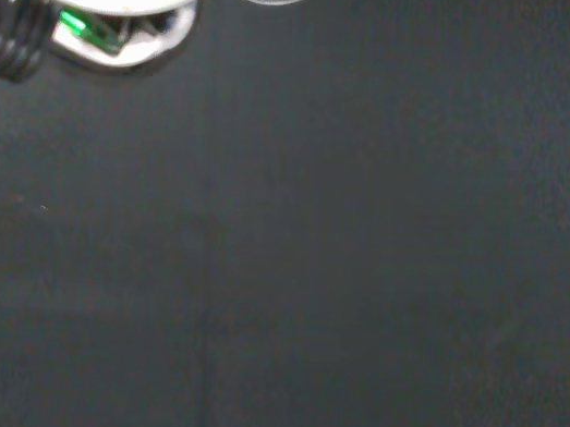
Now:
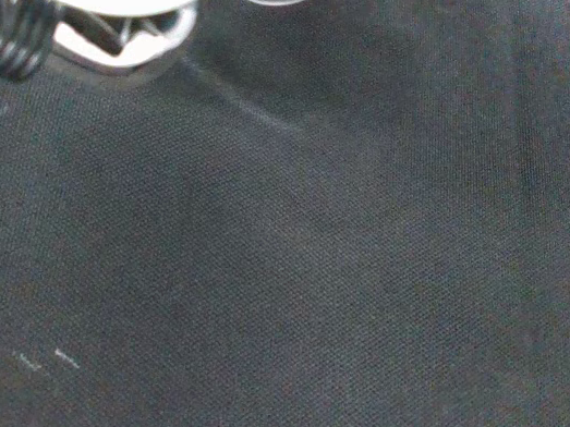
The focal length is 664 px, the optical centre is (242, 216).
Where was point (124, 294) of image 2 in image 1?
[66, 190]
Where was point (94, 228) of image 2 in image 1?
[54, 169]
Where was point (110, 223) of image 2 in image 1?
[60, 167]
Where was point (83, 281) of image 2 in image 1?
[51, 185]
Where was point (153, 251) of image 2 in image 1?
[75, 176]
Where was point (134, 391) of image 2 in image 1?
[70, 218]
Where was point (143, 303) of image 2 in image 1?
[72, 192]
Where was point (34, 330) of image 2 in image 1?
[36, 199]
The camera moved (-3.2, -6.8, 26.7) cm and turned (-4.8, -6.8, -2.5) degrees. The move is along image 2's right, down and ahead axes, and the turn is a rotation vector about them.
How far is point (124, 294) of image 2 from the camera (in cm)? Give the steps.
In image 1: (66, 190)
Lens distortion: small
Without the rotation = (66, 190) rotated by (4.8, 6.8, 2.5) degrees = (150, 129)
Disparity in y = 129 - 294 = -165 px
Pixels from centre = 129 - 216 = -87 px
Depth = (focal length * move down - pixels from centre * move ahead) / disparity = (664 * (-6.8) - (-87) * 26.7) / (-165) = (-4515.2 - (-2322.9)) / (-165) = -2192.3 / (-165) = 13.3 cm
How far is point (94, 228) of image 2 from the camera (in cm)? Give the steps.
In image 1: (54, 169)
Lens distortion: small
Without the rotation = (54, 169) rotated by (4.8, 6.8, 2.5) degrees = (139, 108)
Disparity in y = 108 - 228 = -120 px
Pixels from centre = 108 - 216 = -108 px
Depth = (focal length * move down - pixels from centre * move ahead) / disparity = (664 * (-6.8) - (-108) * 26.7) / (-120) = (-4515.2 - (-2883.6)) / (-120) = -1631.6 / (-120) = 13.6 cm
